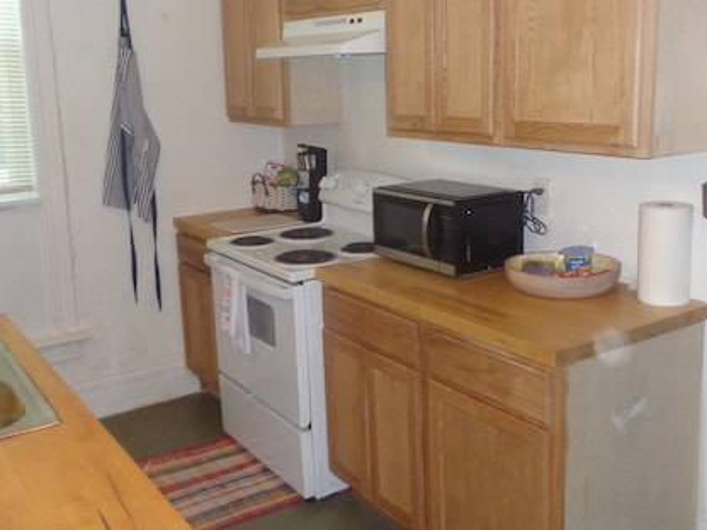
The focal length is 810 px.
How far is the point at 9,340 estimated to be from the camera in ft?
7.45

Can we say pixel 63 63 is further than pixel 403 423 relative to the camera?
Yes

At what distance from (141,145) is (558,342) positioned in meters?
2.45

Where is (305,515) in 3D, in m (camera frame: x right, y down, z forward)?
(-0.18, 0.93, 3.03)

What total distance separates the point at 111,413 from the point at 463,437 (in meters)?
2.24

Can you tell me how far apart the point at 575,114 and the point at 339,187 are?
60.3 inches

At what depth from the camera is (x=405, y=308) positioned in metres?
2.48

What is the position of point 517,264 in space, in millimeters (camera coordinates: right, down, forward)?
(533, -3, 2627)

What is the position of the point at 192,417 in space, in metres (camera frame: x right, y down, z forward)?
(-0.78, 0.74, 3.96)

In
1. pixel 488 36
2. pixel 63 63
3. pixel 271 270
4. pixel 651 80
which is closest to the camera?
pixel 651 80

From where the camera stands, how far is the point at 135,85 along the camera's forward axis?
376 cm

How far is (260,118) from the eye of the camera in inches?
148

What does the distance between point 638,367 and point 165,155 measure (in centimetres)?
258

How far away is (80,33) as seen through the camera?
3.64 meters

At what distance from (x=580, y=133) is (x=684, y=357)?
71cm

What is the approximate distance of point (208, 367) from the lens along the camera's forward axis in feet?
13.0

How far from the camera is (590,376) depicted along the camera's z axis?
2.08 m

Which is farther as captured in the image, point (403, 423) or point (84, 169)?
point (84, 169)

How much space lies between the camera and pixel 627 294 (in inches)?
96.0

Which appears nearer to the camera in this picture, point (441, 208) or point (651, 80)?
point (651, 80)

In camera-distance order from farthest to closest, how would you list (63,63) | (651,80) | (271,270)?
1. (63,63)
2. (271,270)
3. (651,80)

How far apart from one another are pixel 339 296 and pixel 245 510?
93 centimetres

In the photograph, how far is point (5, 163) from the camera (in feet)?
11.7
